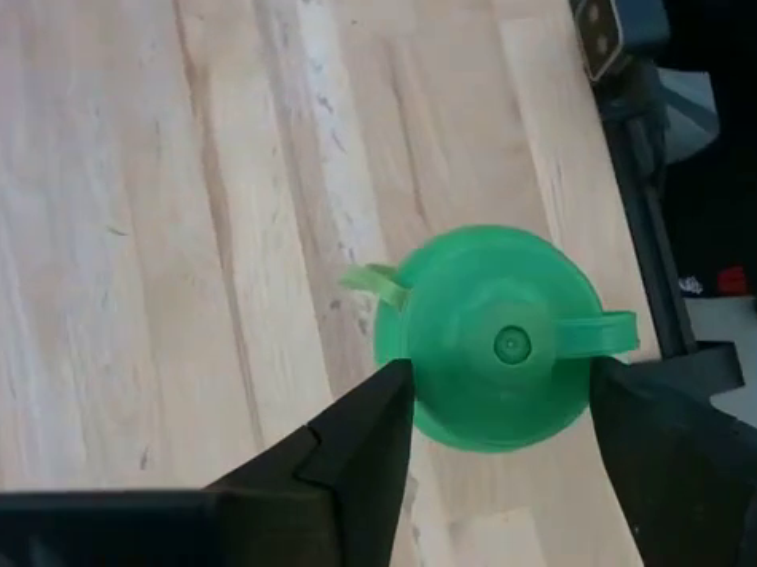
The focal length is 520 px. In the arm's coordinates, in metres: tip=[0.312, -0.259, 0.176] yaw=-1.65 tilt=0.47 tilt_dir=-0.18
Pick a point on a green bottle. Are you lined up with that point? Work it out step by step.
Green bottle: pixel (488, 340)
Going straight down, the gripper lands at: (501, 375)
Error right in the picture ≈ -0.004 m
Error up in the picture ≈ 0.007 m
Picture right, in the arm's axes = (cos(yaw), sin(yaw)) = (cos(-1.65), sin(-1.65)) = (-0.079, -0.997)
Picture up, in the arm's axes = (-sin(yaw), cos(yaw)) = (0.997, -0.079)
Move = error right * picture right + error up * picture up = -0.004 * (-0.079, -0.997) + 0.007 * (0.997, -0.079) = (0.007, 0.003) m
Goal = tip + move = (0.312, -0.259) + (0.007, 0.003) = (0.319, -0.256) m
Length of the move = sqrt(0.007^2 + 0.003^2) = 0.008 m
Lined up (within 0.02 m)? 0.008 < 0.02, so yes
